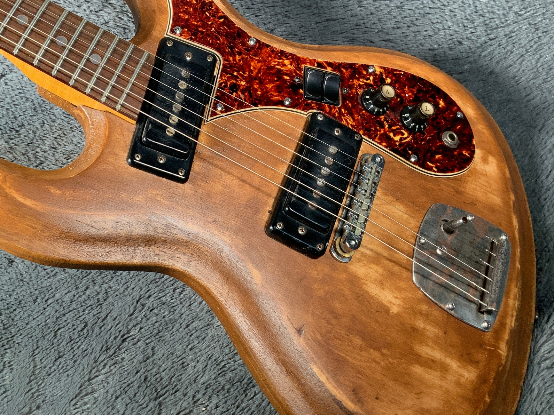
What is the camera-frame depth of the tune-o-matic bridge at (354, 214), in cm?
54.9
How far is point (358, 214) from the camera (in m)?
0.540
